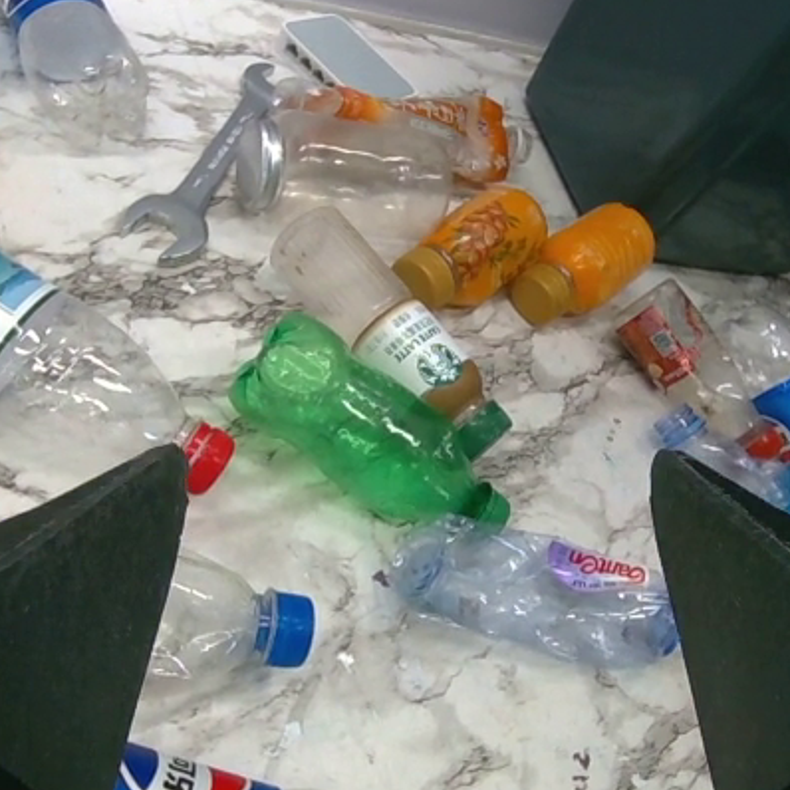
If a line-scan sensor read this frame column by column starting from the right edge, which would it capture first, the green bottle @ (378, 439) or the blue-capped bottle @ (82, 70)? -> the green bottle
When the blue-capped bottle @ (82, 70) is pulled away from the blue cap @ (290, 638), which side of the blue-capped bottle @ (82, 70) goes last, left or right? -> right
